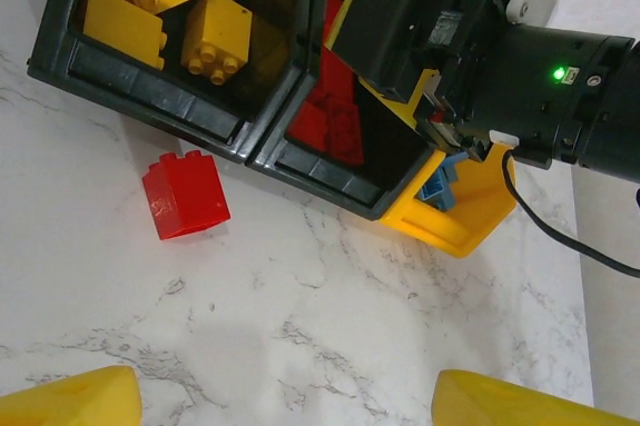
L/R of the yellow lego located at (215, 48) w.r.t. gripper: left
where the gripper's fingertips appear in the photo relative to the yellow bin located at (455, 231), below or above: below
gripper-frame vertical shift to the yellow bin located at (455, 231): 10 cm down
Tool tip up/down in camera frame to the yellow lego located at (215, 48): up
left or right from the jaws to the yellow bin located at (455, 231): right
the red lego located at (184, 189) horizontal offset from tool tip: 6 cm to the left
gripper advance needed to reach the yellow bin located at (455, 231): 27 cm
